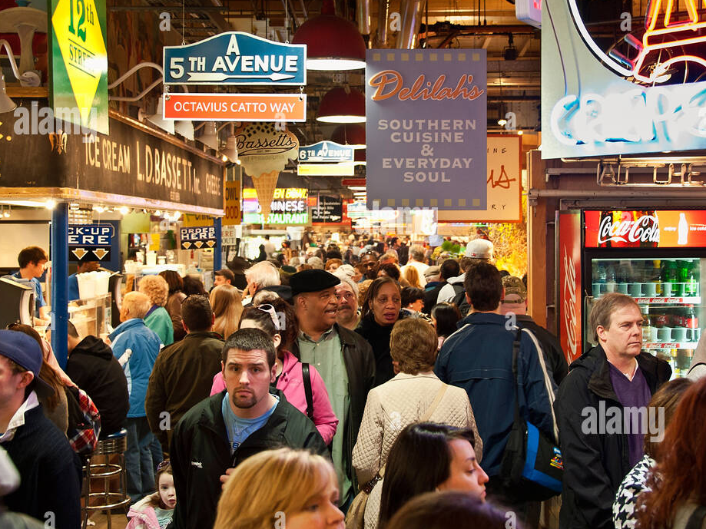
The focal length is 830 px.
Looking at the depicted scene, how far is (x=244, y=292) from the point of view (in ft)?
36.7

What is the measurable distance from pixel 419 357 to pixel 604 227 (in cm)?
510

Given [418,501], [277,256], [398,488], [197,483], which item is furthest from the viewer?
[277,256]

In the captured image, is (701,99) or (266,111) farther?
(266,111)

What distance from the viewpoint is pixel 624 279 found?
914cm

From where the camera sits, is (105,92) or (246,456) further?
(105,92)

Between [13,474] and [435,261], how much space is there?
13.9 m

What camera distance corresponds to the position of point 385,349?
6.51m

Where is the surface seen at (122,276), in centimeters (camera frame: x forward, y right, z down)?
(1264, -344, 17)

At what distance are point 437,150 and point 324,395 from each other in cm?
276

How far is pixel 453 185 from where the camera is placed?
6.72m

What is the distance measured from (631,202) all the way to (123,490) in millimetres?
7011

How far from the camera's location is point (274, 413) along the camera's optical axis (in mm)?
3708

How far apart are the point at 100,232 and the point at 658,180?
339 inches

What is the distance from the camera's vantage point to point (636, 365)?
4.15 m

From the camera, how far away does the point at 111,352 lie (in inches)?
266

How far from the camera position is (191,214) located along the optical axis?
15774 mm

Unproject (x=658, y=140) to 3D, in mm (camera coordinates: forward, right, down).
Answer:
(4165, 1559, -631)

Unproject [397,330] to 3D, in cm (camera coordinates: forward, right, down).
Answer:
(452, 24, 36)

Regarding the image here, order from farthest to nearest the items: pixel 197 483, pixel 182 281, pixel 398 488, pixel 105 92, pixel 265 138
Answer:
pixel 265 138 > pixel 182 281 > pixel 105 92 > pixel 197 483 > pixel 398 488

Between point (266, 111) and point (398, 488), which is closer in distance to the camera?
point (398, 488)

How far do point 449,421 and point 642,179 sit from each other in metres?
7.74

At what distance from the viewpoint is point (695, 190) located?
1011 centimetres
